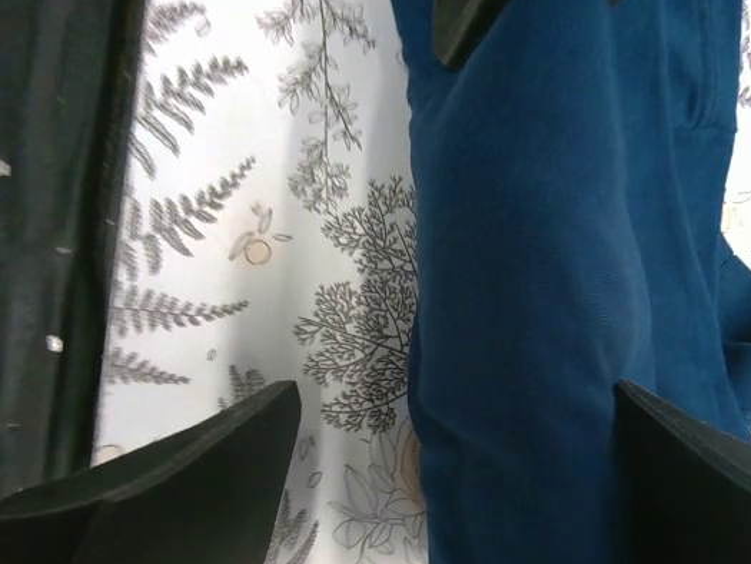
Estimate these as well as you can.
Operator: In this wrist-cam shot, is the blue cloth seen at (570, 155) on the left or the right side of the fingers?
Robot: right
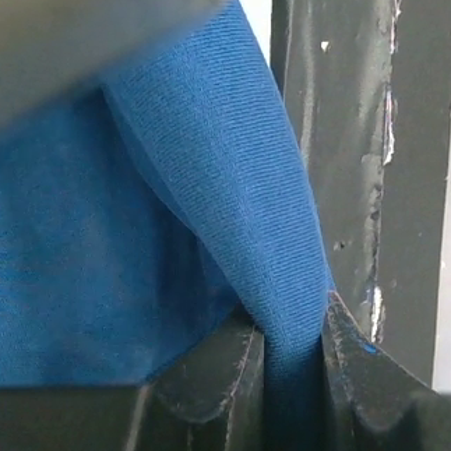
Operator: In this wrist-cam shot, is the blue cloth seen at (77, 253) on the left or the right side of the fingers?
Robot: left
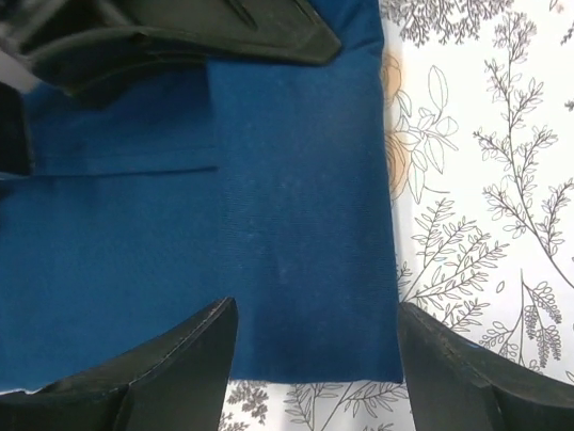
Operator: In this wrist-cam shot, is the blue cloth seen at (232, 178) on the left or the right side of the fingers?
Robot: left
